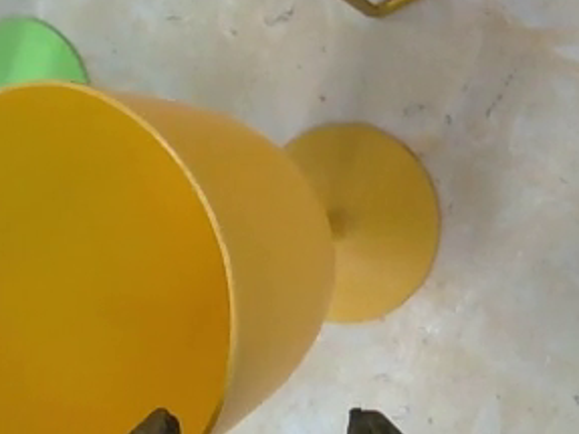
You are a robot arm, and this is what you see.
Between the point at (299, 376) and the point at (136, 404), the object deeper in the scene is the point at (299, 376).
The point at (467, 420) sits 0.289 m from the camera.
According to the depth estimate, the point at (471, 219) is 0.284 m from the camera.
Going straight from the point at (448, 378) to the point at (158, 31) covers 0.178 m.
